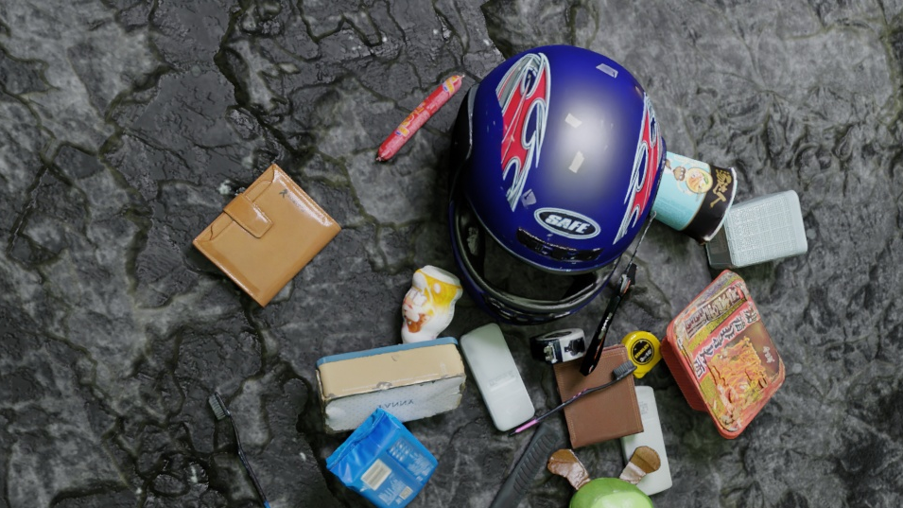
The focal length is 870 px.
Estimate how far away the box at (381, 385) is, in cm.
102.2
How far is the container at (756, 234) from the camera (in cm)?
119.3
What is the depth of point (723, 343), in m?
1.134
